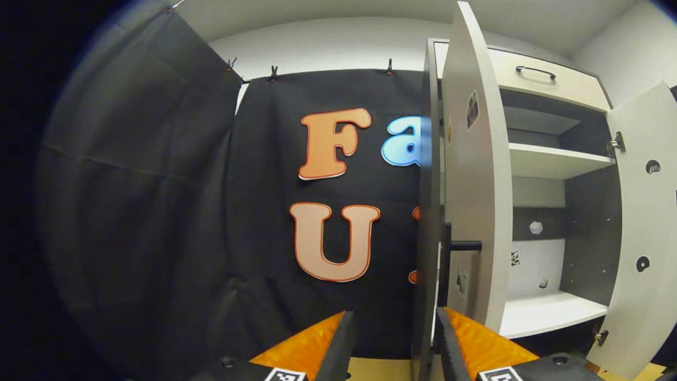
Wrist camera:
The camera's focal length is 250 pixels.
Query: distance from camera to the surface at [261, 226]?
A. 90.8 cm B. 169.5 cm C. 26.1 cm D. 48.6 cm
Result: A.
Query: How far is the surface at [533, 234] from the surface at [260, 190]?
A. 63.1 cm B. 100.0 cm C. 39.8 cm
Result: B.
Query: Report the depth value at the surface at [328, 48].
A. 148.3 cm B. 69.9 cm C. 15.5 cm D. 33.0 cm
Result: A.
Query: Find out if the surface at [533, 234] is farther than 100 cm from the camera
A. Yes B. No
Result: B.
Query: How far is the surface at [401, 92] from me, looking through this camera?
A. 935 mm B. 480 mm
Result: A.
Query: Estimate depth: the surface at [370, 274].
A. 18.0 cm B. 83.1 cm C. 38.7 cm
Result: B.
